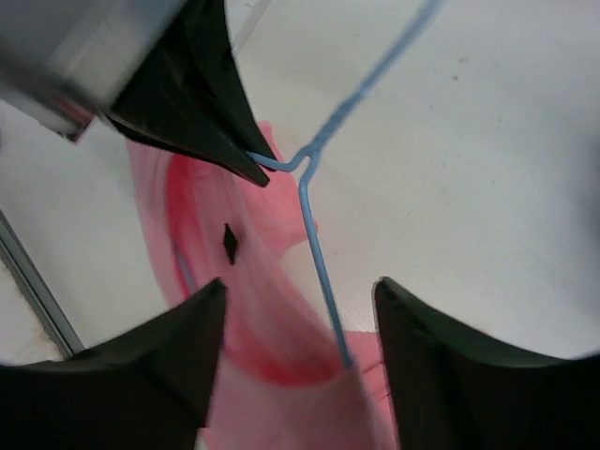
how far the soft salmon-pink cotton t-shirt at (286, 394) from gripper fingers
A rough figure will do. Use a full sentence.
Distance from the claw tips to the soft salmon-pink cotton t-shirt is estimated at 7 inches.
